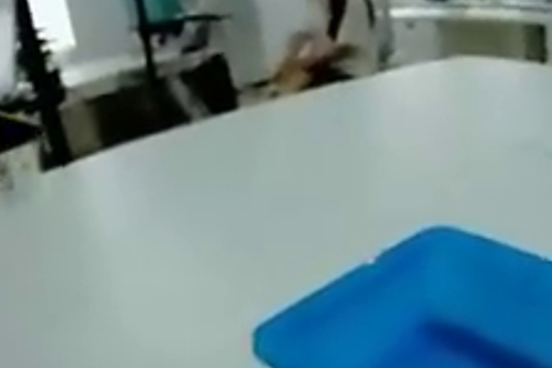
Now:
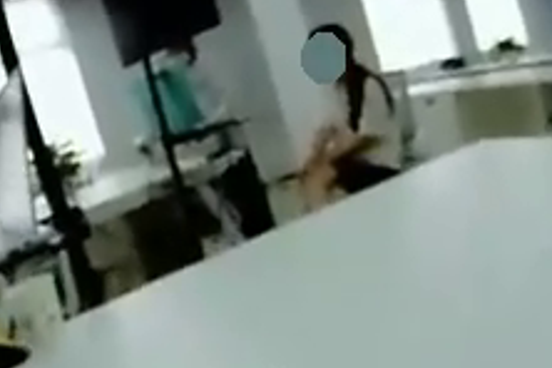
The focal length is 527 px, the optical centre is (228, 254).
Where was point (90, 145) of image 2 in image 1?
[62, 35]
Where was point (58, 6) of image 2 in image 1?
out of view
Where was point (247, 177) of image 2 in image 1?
[219, 78]
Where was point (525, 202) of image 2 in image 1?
[504, 106]
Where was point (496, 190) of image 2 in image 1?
[475, 94]
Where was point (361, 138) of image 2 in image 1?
[339, 46]
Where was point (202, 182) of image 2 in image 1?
[174, 75]
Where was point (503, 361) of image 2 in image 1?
[484, 219]
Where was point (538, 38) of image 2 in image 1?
out of view
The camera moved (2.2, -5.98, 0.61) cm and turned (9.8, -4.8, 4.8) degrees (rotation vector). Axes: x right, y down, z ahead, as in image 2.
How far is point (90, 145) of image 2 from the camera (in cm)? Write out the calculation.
Same point in image 1: (62, 35)
Lens distortion: too large to triangulate
Estimated depth ≈ 419.9 cm
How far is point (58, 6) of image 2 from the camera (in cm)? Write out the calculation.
Same point in image 1: out of view, so can't triangulate
Estimated depth ≈ 393.2 cm
